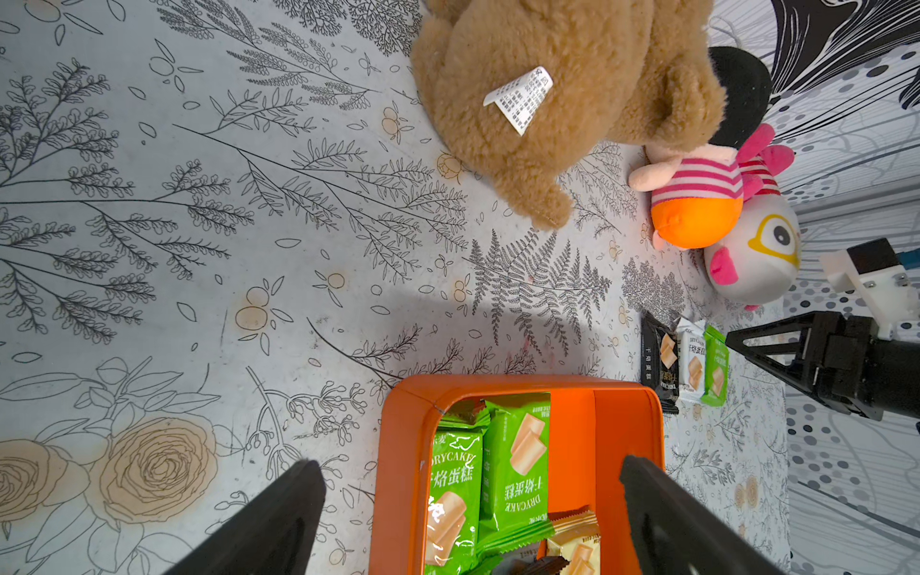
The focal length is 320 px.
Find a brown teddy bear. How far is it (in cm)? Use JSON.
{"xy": [498, 164], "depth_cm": 18.8}
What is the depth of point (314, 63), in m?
0.182
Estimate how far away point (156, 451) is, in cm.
13.5
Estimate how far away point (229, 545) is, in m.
0.062
